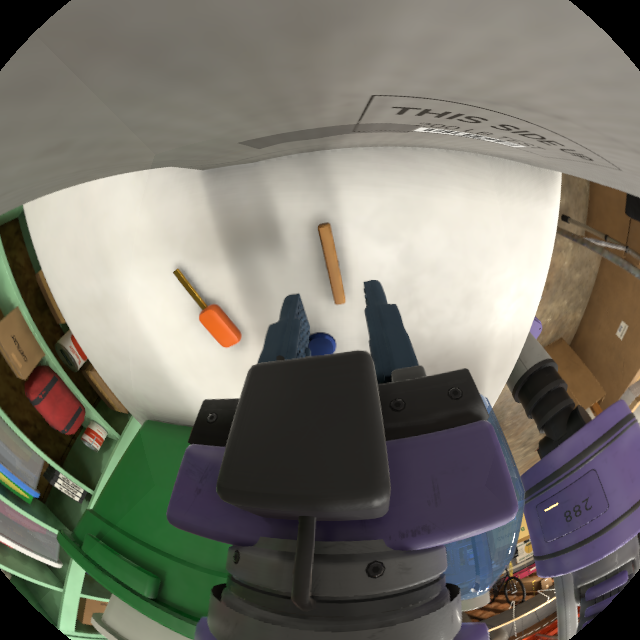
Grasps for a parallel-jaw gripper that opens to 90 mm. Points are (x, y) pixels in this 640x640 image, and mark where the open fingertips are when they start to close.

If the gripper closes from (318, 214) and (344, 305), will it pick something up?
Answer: Yes

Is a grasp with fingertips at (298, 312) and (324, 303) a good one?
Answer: No

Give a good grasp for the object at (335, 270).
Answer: [[314, 266], [351, 259]]

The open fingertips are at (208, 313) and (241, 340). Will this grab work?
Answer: No

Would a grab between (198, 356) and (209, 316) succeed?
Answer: No

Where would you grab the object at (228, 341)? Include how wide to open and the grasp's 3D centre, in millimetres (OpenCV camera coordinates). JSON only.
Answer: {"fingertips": [[191, 321], [230, 294]], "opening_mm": 66, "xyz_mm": [-114, -11, 234]}

